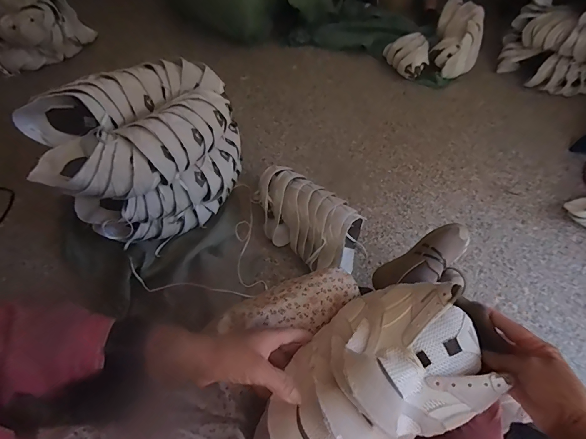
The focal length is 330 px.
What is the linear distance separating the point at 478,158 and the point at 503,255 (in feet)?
1.281

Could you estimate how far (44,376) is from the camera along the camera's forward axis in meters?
0.295

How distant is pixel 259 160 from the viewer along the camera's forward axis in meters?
1.187

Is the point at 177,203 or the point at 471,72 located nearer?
the point at 177,203

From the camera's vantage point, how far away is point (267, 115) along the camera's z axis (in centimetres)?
130.2

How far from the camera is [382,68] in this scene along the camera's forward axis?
1.491 metres

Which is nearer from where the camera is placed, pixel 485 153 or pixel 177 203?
pixel 177 203

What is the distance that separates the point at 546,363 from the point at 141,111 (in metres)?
0.891

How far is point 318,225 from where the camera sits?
0.899 metres

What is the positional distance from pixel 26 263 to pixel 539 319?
144.4cm

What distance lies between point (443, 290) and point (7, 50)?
6.209 ft

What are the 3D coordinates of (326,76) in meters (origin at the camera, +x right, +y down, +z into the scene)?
(0.148, -0.624, 1.452)

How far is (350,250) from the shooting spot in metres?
0.981

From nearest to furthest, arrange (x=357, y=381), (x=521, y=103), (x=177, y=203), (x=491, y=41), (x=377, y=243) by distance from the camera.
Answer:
(x=357, y=381)
(x=177, y=203)
(x=377, y=243)
(x=521, y=103)
(x=491, y=41)

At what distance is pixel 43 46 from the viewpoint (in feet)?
4.631

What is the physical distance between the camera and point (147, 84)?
833 mm

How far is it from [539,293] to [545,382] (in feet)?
2.363

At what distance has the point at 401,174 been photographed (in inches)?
45.29

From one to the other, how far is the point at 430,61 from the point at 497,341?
4.517 ft

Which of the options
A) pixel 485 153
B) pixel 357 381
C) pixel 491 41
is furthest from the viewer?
pixel 491 41

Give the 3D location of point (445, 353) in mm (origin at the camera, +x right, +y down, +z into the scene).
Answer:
(169, 149, 368)

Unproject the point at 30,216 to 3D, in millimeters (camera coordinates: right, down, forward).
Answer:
(-815, -8, 1034)

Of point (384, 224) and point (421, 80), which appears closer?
point (384, 224)
